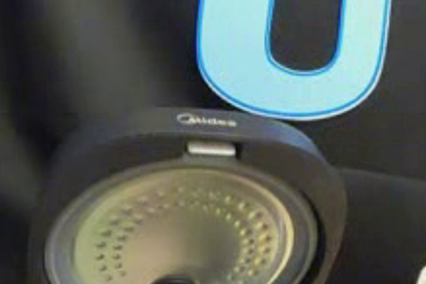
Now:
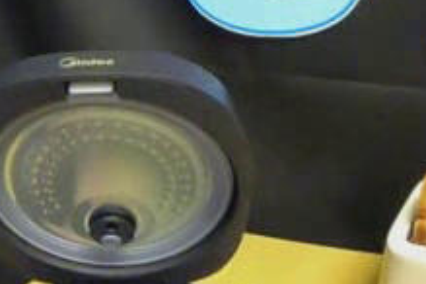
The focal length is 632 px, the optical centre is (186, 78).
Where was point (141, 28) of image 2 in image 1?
[144, 93]
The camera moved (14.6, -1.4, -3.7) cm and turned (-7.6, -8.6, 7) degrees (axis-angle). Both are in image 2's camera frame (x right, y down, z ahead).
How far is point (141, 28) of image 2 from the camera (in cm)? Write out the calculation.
Match in image 1: (144, 93)
Lens distortion: too large to triangulate
Depth ≈ 102.2 cm
